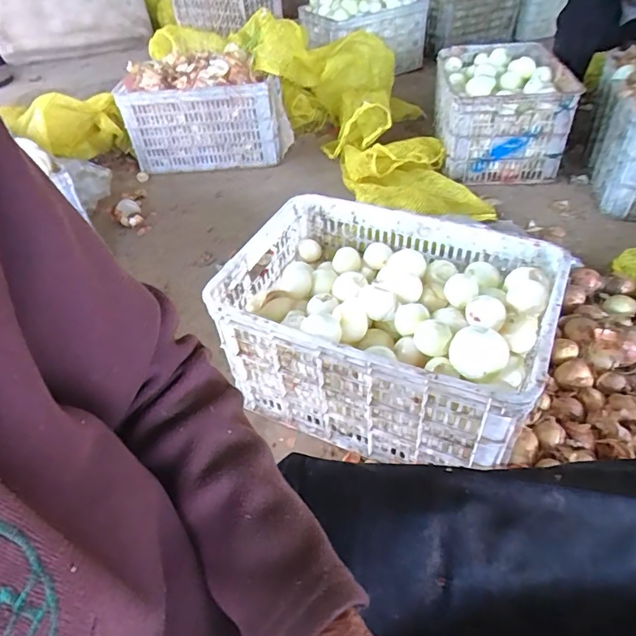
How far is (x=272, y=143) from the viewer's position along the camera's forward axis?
1.630m

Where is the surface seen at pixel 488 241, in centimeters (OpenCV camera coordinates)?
(29.8, -13.4, 83.9)

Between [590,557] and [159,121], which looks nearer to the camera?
[590,557]

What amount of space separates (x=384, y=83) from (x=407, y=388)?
128.9 cm

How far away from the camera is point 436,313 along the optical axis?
2.508 ft

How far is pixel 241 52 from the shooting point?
1632mm

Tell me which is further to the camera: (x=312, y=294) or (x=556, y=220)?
(x=556, y=220)

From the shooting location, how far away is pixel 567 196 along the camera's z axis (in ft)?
4.366

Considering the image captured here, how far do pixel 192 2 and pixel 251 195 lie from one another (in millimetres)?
1013

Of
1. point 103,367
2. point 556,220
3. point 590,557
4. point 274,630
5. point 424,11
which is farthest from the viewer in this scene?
point 424,11

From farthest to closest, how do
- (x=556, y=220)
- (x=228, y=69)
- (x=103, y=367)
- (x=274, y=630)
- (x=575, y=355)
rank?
(x=228, y=69) > (x=556, y=220) > (x=575, y=355) > (x=103, y=367) > (x=274, y=630)

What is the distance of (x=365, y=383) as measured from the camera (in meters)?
0.715

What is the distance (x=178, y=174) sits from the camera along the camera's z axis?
169.1cm

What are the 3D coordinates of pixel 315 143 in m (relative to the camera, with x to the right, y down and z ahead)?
(-0.008, -0.651, 1.794)

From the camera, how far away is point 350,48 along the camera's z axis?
65.23 inches

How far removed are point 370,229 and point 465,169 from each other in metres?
0.629

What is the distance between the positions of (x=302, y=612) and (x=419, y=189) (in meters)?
1.276

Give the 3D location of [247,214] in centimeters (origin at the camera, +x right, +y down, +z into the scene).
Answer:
(-21.6, -31.8, 148.3)

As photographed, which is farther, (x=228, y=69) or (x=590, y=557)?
(x=228, y=69)

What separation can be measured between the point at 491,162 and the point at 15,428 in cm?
144.1

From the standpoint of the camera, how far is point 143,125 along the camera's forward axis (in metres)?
1.638

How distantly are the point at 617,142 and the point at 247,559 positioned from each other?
1.366 metres

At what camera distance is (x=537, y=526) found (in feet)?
1.033
